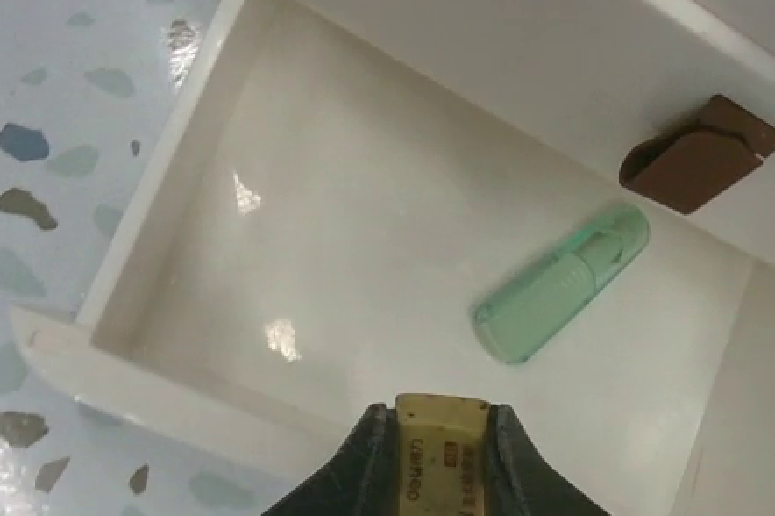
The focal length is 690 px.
**Question:** Is the drawer at [323, 218] on the left or right of the gripper as seen in the photo?
**Answer:** Left

**Question:** depth from camera for the drawer at [323, 218]
Report lengths in cm.
**Answer:** ~26.1 cm

